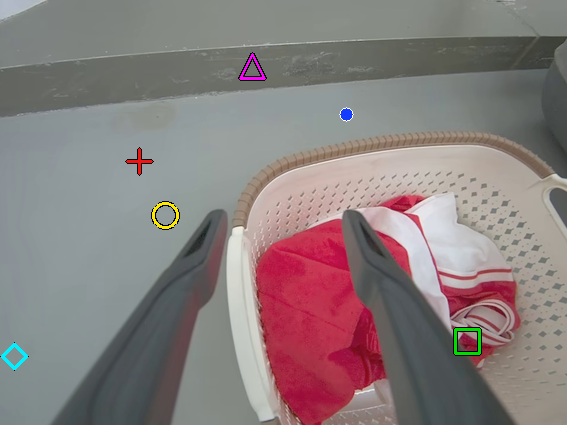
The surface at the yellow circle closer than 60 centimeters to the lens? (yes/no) Yes.
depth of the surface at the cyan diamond 27.3 centimeters.
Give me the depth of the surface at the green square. 28.8 centimeters.
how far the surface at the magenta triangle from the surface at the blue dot 16.4 centimeters.
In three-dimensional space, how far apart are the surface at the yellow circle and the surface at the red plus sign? 9.7 centimeters.
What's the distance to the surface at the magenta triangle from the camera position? 42.8 centimeters.
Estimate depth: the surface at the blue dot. 46.1 centimeters.
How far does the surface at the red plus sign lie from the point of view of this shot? 38.7 centimeters.
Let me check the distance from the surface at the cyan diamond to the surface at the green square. 45.3 centimeters.
